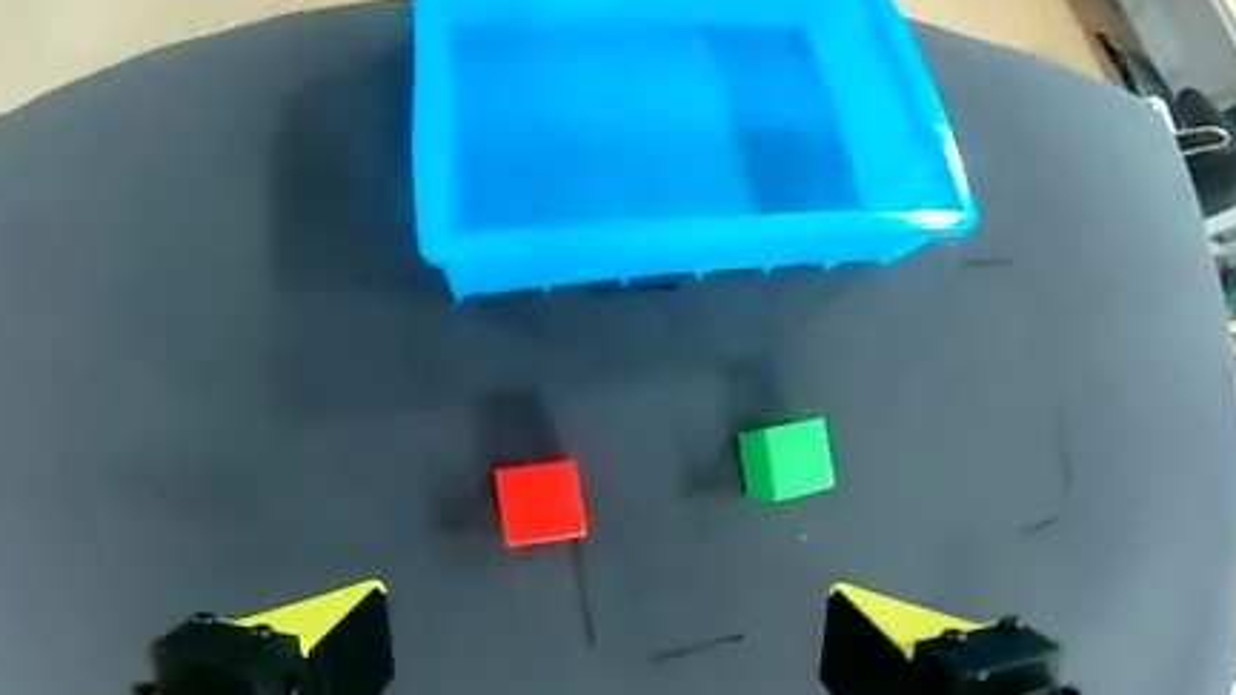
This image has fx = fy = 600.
whats closer to the camera the blue box @ <665, 98> or the green cube @ <785, 456>
1: the blue box
2: the green cube
2: the green cube

Judging from the image, how far is the blue box @ <665, 98> from the red cube @ <542, 504>?
1: 8 inches
2: 21 inches
3: 13 inches
1: 8 inches

What's the range from the camera to the red cube @ <542, 504>?
1: 1 inch
2: 2 inches
3: 4 inches
4: 9 inches
4: 9 inches

